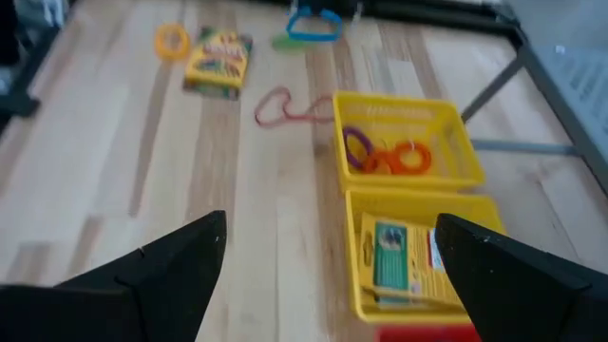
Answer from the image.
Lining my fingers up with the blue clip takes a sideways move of 2.0 cm left.
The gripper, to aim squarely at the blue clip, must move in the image up.
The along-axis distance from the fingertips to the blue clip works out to 41.2 cm.
